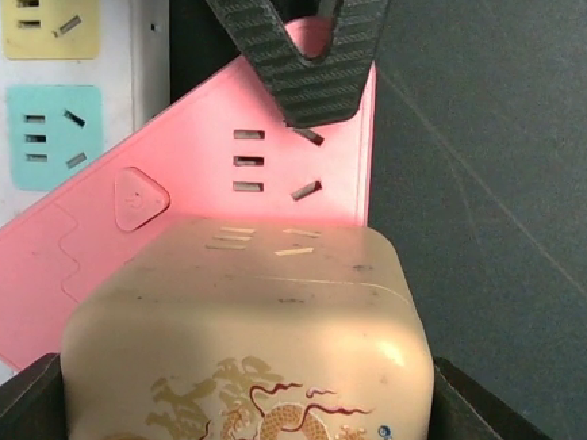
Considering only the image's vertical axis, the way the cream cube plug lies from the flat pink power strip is down.
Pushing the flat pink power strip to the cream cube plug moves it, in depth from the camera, closer
